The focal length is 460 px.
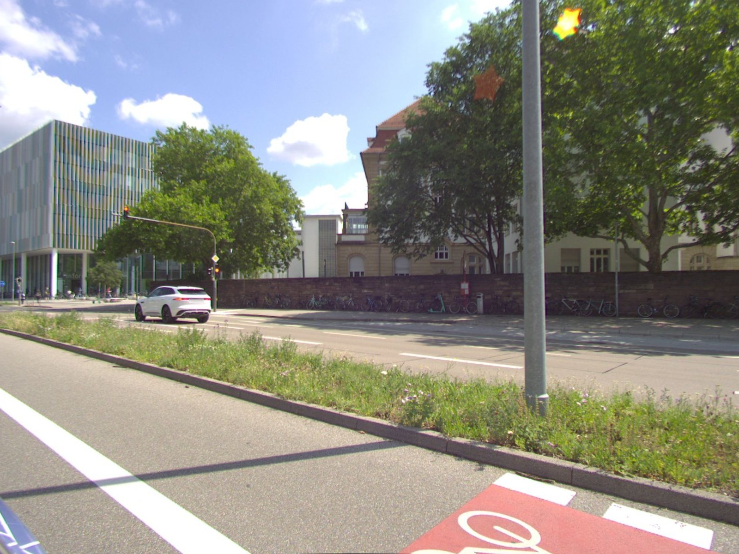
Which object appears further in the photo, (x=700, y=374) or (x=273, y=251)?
(x=273, y=251)

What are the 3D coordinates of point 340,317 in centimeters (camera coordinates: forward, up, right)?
(2606, -225, -166)

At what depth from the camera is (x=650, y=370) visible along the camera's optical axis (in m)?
8.98

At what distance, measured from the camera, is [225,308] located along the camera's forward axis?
124 feet

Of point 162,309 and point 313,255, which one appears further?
point 313,255

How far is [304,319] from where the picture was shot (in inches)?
1000

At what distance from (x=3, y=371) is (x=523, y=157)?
9.08m

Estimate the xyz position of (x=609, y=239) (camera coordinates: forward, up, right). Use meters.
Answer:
(30.52, 2.35, 15.66)

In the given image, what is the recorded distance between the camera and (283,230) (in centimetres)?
3999

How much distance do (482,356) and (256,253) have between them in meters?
38.7

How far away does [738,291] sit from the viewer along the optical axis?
21320mm

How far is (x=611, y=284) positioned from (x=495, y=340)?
1123 centimetres

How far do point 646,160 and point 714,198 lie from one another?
12506 millimetres

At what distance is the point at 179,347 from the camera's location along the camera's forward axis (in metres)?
9.14

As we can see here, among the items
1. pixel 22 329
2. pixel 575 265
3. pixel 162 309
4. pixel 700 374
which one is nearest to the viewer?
pixel 700 374

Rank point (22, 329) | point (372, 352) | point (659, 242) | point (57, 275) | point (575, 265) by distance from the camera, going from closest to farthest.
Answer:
1. point (372, 352)
2. point (22, 329)
3. point (659, 242)
4. point (575, 265)
5. point (57, 275)

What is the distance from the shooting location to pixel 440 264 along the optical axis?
46.9 meters

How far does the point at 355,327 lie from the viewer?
21.1 m

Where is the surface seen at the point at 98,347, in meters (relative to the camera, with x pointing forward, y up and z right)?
(9.59, -1.45, -5.72)

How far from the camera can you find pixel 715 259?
47.3m

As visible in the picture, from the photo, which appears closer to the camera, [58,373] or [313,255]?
[58,373]

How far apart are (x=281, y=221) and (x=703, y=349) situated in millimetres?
31357

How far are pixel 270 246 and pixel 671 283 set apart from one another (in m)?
32.9
